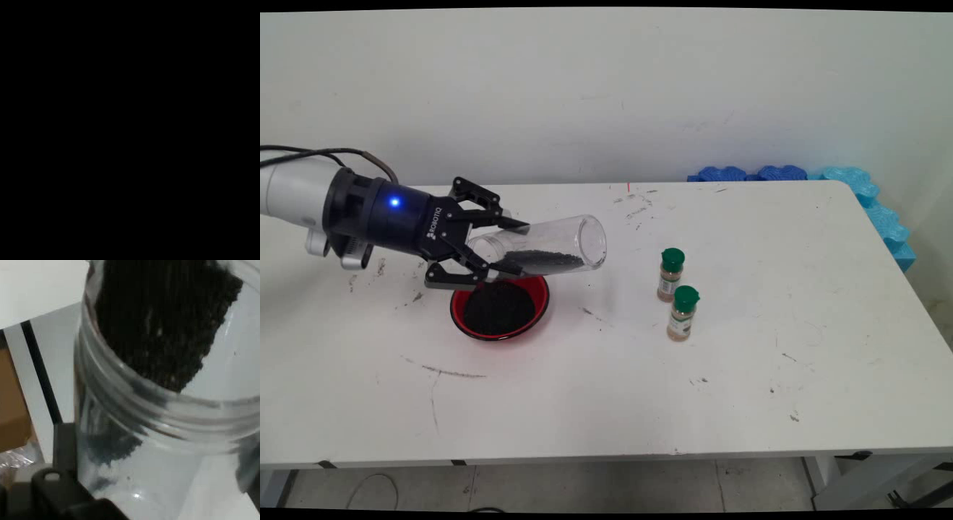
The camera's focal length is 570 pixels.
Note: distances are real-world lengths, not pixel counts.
the spot at column 12, row 418 to the spot at column 66, row 355 straight line: 0.27 m
point-to-point distance the spot at column 67, row 338–the spot at column 32, row 398: 0.16 m
depth of the spot at column 23, row 347: 1.21 m
far object the spot at column 12, row 418 vs the spot at column 67, row 338: the spot at column 12, row 418
